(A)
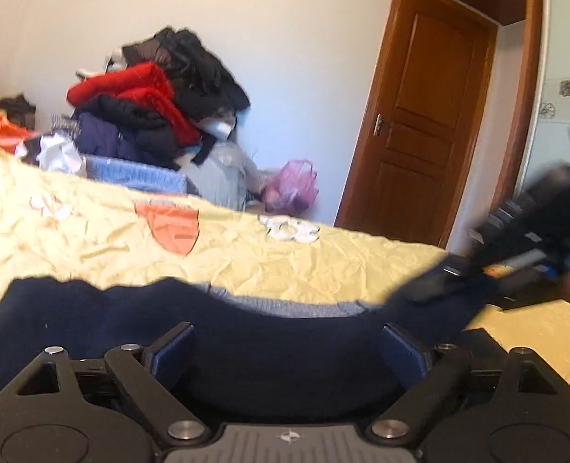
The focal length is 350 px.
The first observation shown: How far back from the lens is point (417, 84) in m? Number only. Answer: 2.13
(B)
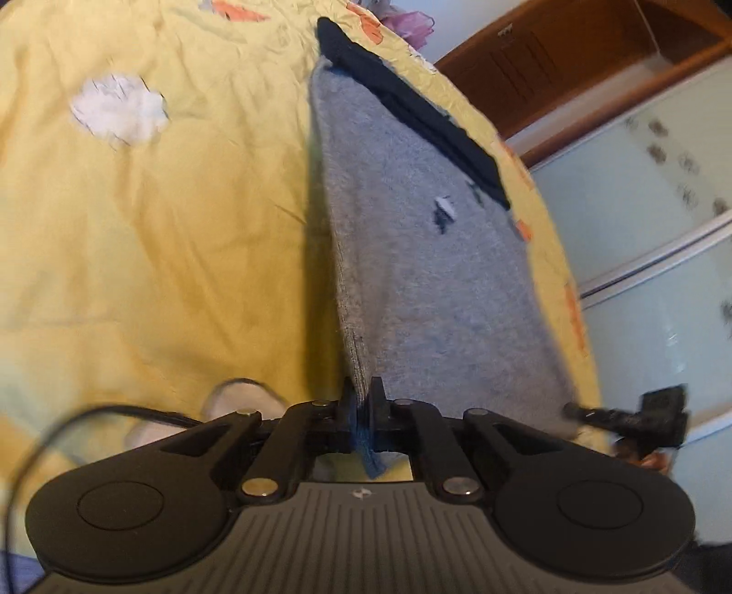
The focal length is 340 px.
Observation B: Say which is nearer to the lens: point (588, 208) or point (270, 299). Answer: point (270, 299)
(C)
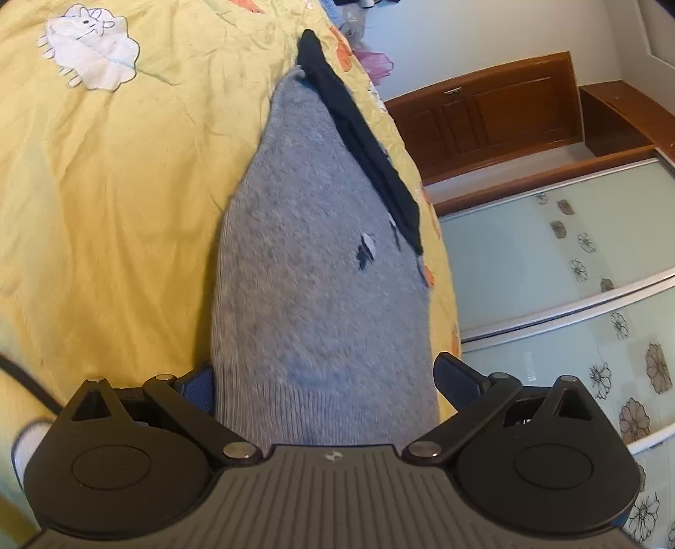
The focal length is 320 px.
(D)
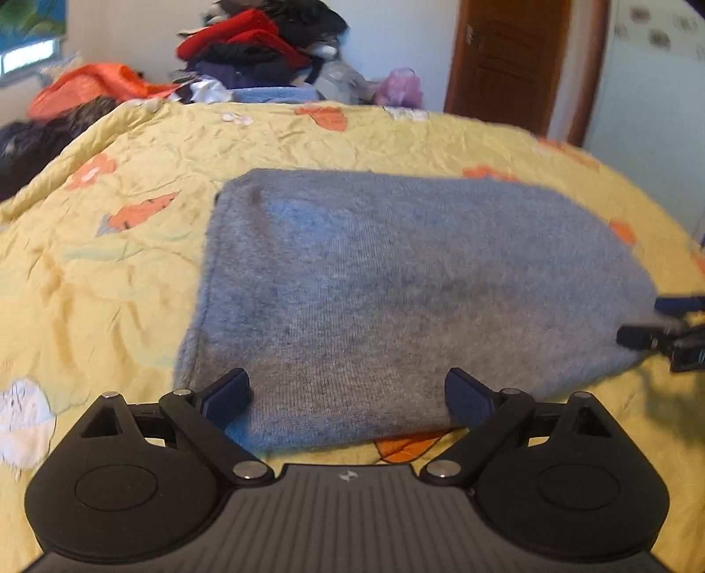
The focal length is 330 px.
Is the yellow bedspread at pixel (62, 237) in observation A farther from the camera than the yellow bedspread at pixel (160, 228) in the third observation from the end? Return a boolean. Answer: true
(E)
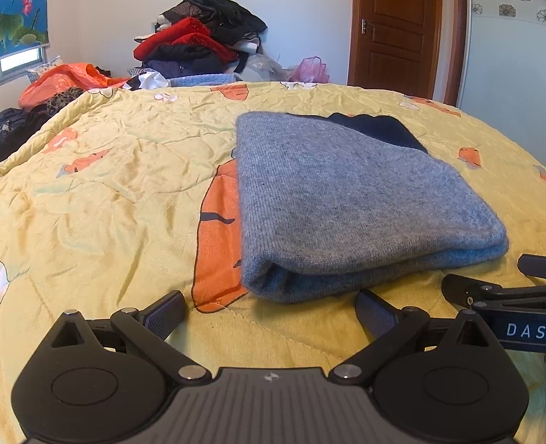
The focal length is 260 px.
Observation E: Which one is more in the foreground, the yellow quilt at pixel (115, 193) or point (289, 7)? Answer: yellow quilt at pixel (115, 193)
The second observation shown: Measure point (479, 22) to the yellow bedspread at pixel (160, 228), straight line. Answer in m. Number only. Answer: 2.62
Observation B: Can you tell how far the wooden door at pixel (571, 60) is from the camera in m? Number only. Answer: 1.71
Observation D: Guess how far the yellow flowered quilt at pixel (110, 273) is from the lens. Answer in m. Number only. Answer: 0.21
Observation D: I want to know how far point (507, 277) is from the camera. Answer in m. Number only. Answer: 0.22
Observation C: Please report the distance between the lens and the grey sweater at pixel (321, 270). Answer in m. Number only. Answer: 0.25
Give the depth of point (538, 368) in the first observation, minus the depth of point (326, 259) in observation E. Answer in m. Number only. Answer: -0.06
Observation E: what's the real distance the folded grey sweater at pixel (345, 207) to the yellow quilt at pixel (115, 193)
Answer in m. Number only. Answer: 0.21
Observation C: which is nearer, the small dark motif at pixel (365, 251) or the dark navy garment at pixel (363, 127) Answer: small dark motif
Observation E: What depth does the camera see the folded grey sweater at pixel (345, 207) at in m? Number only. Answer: 0.18
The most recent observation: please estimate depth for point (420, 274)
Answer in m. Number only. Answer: 0.16
